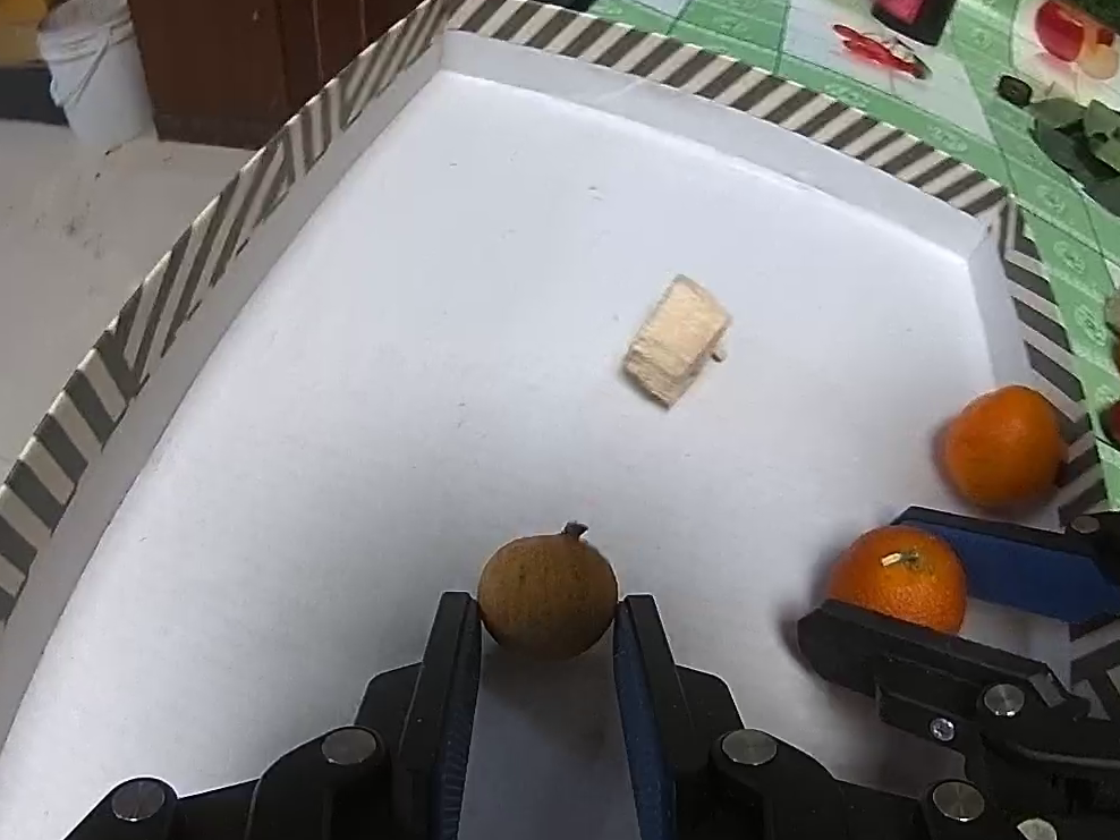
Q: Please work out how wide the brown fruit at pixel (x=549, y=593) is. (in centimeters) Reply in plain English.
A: For the brown fruit at pixel (x=549, y=593), the width is 2.3 centimeters.
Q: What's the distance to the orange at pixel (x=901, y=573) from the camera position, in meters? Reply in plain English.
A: The orange at pixel (x=901, y=573) sits 0.123 meters from the camera.
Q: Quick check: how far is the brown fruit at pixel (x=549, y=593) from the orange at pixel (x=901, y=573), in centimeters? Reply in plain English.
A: Going straight from the brown fruit at pixel (x=549, y=593) to the orange at pixel (x=901, y=573) covers 7.0 centimeters.
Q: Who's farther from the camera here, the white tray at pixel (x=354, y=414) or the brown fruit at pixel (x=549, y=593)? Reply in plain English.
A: Checking the white tray at pixel (x=354, y=414) against the brown fruit at pixel (x=549, y=593), the farther from the camera turns out to be the white tray.
